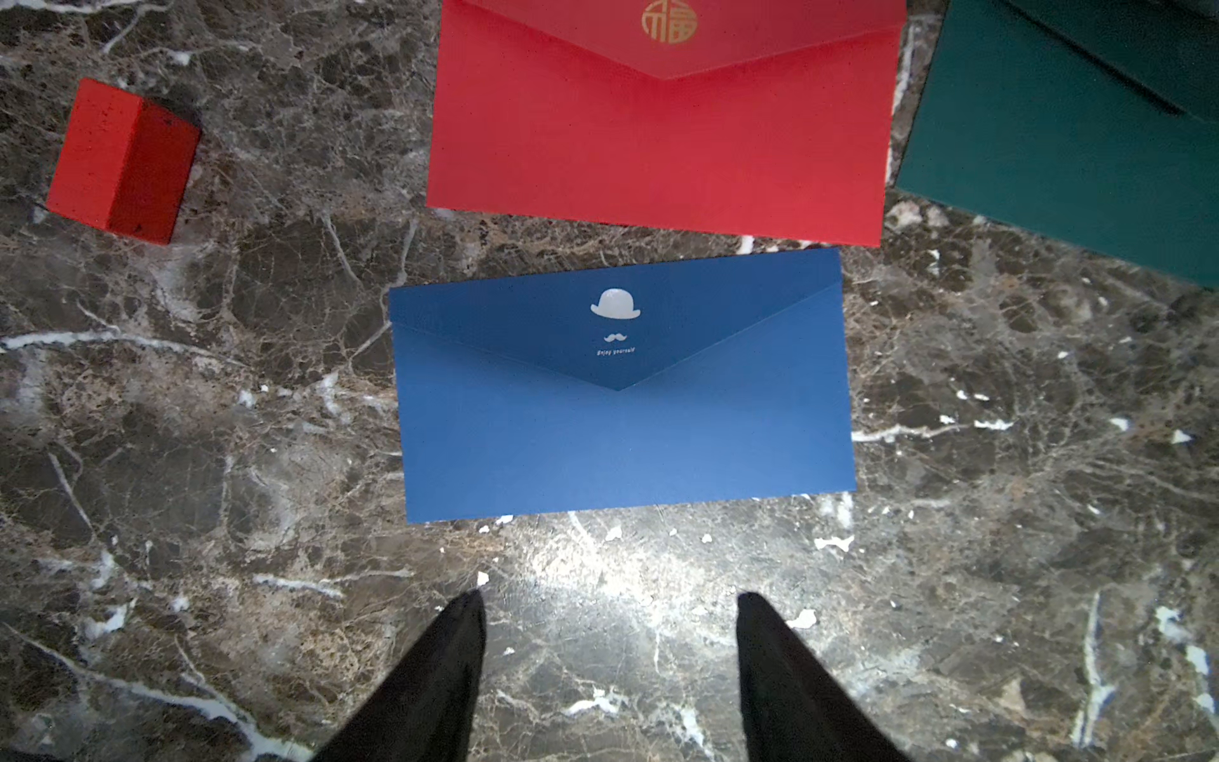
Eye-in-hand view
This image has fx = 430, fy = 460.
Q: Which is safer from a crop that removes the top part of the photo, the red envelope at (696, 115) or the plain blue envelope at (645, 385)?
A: The plain blue envelope
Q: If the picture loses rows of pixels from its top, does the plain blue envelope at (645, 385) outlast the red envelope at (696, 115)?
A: Yes
